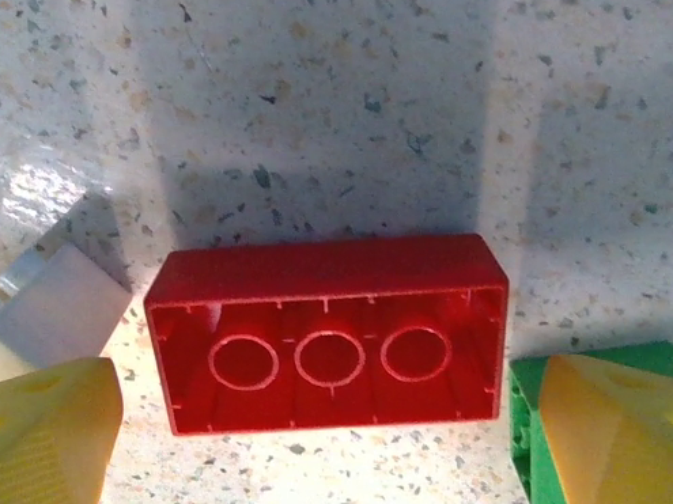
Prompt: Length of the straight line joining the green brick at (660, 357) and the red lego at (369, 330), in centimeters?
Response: It's about 7.1 cm.

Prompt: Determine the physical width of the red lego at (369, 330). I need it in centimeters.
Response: I'd put it at 3.5 cm.

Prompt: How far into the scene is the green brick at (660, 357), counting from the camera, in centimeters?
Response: The camera is 11.9 cm from the green brick at (660, 357).

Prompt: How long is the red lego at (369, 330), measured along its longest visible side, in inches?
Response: Roughly 2.5 in at its longest.

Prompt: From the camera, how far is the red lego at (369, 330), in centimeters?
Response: 10.0 cm from the camera.

